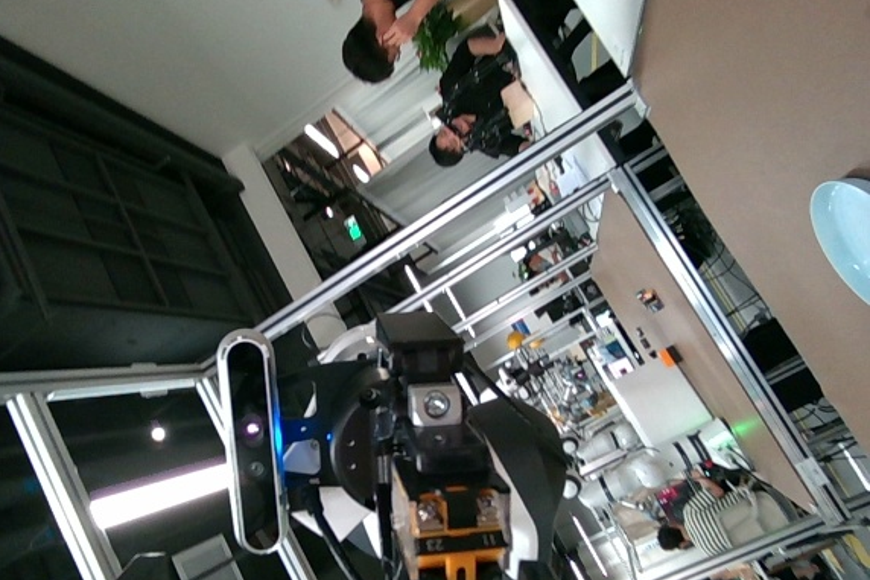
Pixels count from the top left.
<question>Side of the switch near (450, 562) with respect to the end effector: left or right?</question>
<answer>right</answer>
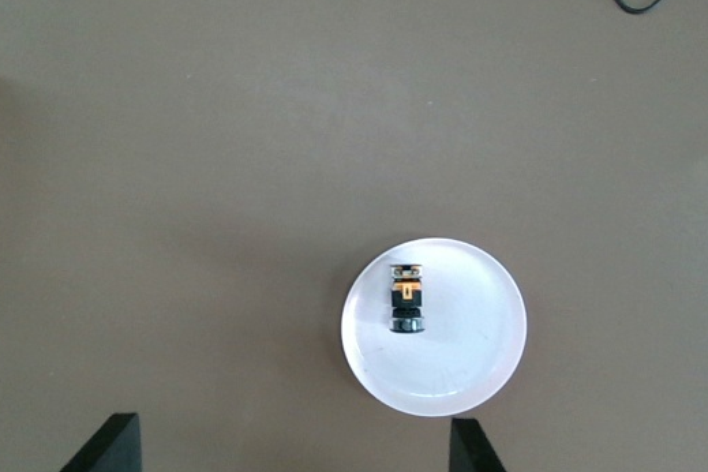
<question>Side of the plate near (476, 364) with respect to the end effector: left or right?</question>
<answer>right</answer>
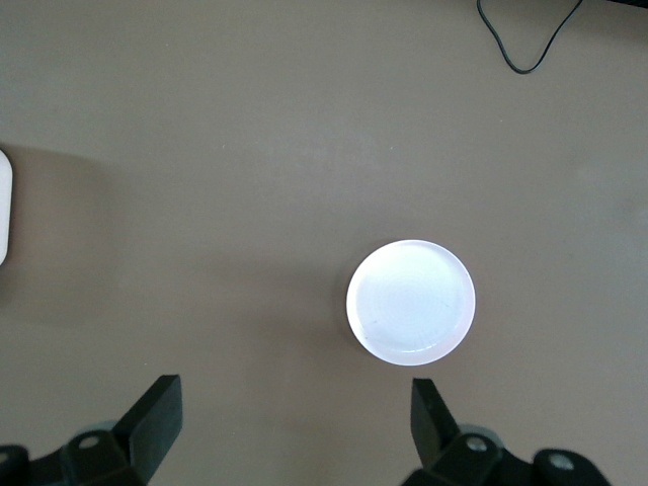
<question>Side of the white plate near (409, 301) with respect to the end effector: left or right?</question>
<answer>right</answer>
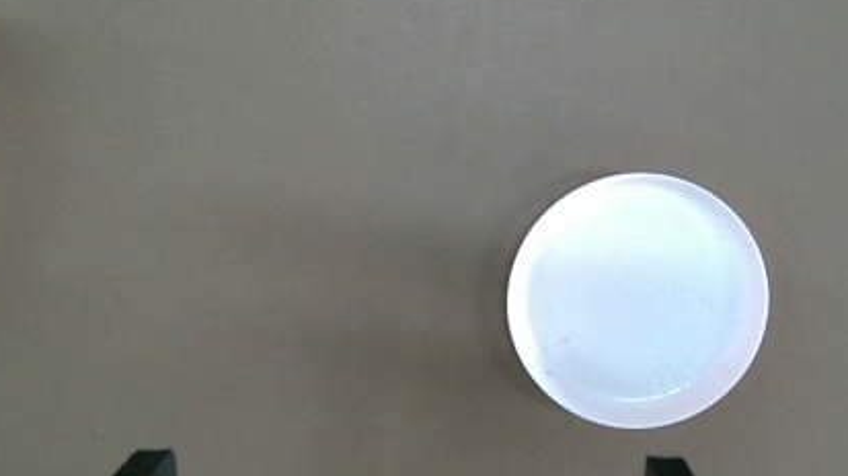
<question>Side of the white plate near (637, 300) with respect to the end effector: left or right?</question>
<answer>right</answer>
